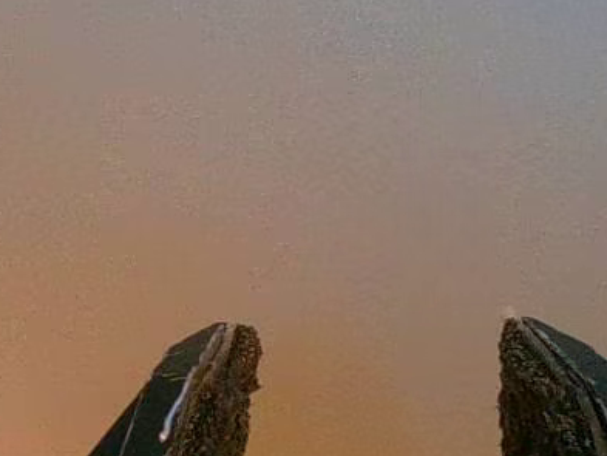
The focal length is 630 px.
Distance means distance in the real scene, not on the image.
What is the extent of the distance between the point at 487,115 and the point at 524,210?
4.4 cm

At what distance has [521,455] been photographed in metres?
0.093

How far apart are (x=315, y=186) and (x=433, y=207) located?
0.045 metres

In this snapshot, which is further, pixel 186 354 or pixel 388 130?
pixel 388 130

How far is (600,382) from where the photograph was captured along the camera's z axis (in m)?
0.081

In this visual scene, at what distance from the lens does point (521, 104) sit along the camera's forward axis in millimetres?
210

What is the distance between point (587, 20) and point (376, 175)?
83mm

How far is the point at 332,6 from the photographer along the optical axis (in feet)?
0.642

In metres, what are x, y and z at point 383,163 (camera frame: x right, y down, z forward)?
(0.029, -0.023, 0.229)

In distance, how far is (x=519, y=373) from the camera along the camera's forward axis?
0.312ft

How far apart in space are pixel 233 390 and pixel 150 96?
149mm

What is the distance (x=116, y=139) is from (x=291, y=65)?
72mm

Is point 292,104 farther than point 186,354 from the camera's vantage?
Yes

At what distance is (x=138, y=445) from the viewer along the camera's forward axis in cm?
7.4

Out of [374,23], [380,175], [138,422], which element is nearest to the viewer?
[138,422]

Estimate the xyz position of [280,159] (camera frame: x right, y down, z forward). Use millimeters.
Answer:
(-8, -25, 233)

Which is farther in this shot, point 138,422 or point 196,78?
point 196,78

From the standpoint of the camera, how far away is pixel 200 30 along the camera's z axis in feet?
0.669

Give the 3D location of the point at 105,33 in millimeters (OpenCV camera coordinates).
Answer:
(-64, -63, 207)

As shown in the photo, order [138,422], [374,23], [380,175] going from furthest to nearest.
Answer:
[380,175]
[374,23]
[138,422]

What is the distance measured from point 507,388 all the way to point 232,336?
0.045m

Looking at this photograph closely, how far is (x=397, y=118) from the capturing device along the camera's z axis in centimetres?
21.7

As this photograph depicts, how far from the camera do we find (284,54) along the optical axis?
0.678 feet
